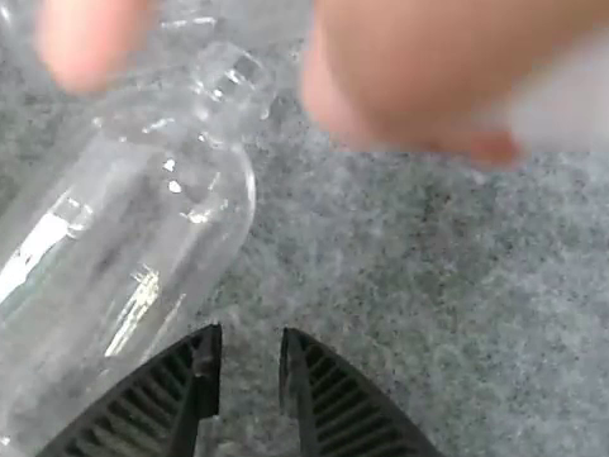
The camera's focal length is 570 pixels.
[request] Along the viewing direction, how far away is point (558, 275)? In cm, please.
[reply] 14.7
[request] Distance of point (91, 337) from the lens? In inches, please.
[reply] 5.2
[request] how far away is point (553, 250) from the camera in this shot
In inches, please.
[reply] 5.8
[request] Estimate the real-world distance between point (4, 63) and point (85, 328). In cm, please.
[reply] 6.7
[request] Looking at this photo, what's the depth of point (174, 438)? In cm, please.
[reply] 9.1
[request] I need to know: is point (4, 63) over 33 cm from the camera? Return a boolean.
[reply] false
